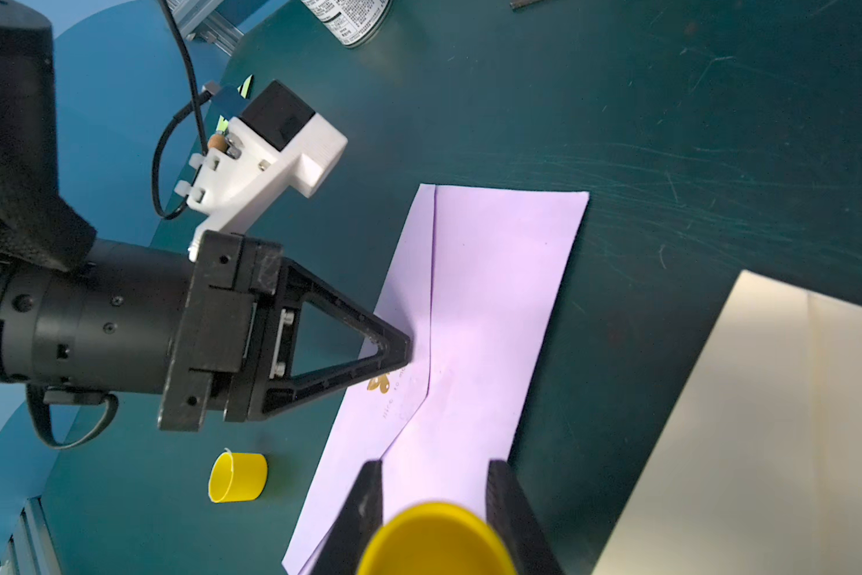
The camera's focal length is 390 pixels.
[request] Where is the purple envelope vertically in the frame compared to the cap seen at <237, 477>, up or down?
[reply] up
[request] which way would the cap seen at <237, 477> have to go, left or right, to be in the middle of the frame horizontally?
[reply] right
[request] Relative to the purple envelope, tell me if the cap seen at <237, 477> is right or left in the image.
[reply] left
